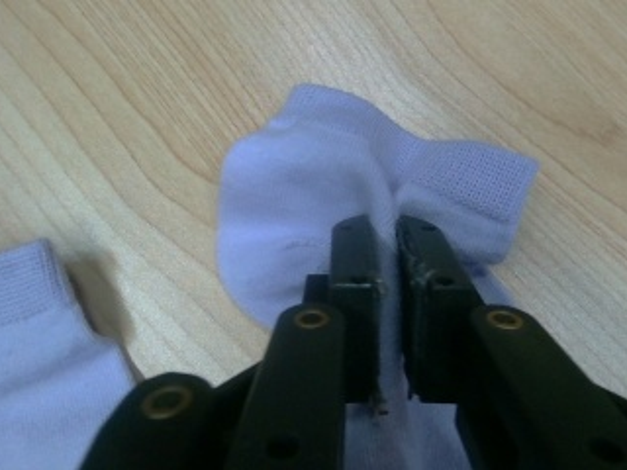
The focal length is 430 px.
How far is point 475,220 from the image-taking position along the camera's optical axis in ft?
0.315

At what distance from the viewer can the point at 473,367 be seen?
0.067 m

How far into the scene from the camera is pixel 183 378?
0.205 ft

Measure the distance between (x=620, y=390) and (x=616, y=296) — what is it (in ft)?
0.078

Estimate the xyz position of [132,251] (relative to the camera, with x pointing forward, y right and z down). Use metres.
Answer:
(0.118, -0.048, 0.004)

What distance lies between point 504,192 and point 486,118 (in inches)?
1.41

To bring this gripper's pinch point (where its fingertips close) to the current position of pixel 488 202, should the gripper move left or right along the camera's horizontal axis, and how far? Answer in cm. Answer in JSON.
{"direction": "right", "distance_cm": 2.4}

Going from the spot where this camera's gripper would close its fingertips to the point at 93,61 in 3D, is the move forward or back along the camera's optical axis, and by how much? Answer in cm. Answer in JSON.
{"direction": "forward", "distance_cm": 1.8}

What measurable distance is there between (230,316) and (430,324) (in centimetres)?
5.8

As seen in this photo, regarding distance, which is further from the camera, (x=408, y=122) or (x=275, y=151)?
(x=408, y=122)

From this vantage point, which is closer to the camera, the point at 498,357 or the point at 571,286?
the point at 498,357

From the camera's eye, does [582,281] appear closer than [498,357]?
No

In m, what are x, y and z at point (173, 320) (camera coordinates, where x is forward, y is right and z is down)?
(0.113, -0.036, 0.022)

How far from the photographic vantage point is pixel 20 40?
133 millimetres

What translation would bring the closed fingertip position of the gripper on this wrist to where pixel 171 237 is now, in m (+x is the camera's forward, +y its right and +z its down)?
(0.006, -0.054, -0.006)

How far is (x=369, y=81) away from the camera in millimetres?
123

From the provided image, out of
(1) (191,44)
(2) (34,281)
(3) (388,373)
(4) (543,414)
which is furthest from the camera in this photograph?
(1) (191,44)

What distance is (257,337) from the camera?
0.108 metres

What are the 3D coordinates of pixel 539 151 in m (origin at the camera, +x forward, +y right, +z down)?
(0.116, 0.064, -0.024)

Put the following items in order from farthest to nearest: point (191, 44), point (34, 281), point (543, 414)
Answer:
1. point (191, 44)
2. point (34, 281)
3. point (543, 414)

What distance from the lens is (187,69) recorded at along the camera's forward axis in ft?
0.418

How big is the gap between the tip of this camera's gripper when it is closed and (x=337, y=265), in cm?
3.4

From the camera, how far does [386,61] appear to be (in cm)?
12.4

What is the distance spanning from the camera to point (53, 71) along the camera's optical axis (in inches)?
5.11

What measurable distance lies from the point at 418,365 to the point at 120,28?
128 millimetres

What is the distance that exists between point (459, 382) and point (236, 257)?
2.22 inches

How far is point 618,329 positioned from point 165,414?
11.0 centimetres
